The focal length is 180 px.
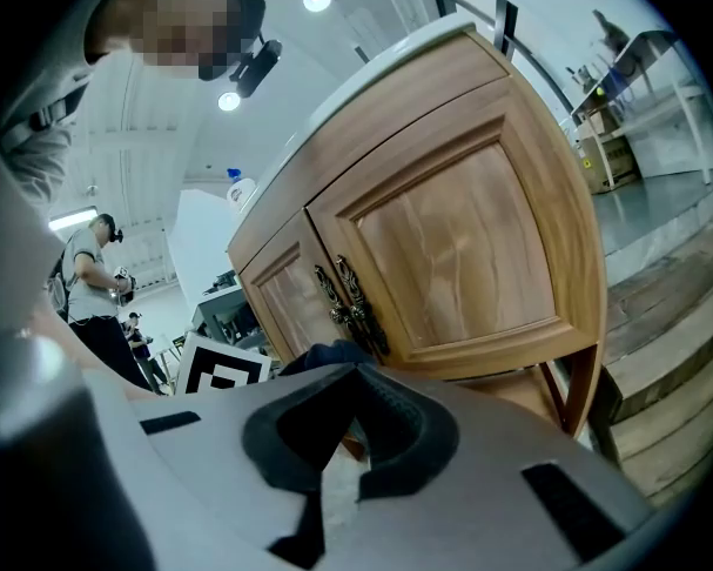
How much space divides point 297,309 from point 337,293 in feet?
0.377

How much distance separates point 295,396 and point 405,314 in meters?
0.167

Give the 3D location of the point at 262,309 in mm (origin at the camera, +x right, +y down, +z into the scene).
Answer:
(-213, 55, 377)

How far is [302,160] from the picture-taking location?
20.0 cm

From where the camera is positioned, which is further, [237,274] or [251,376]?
[237,274]

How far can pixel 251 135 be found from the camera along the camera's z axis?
3265 millimetres

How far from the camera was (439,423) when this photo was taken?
5.0 centimetres

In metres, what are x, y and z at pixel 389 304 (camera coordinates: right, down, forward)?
(0.040, 0.024, 0.213)

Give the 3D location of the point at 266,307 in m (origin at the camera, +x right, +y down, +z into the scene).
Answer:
(-0.200, 0.049, 0.369)

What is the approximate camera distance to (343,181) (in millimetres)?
184

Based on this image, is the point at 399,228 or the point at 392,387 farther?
the point at 399,228

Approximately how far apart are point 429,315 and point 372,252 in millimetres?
99

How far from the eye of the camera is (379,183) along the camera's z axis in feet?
0.546

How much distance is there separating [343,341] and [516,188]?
0.814 ft

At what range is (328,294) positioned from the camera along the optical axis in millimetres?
247

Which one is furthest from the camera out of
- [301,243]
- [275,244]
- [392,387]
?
[275,244]

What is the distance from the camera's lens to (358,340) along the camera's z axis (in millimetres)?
246

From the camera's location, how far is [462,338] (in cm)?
18.4

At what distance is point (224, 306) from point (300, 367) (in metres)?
0.956

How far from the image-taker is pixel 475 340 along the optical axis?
0.175 metres

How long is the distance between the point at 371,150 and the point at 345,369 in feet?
0.656

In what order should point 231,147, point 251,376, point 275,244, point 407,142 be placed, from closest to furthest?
point 251,376 < point 407,142 < point 275,244 < point 231,147

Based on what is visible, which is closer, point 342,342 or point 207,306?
point 342,342
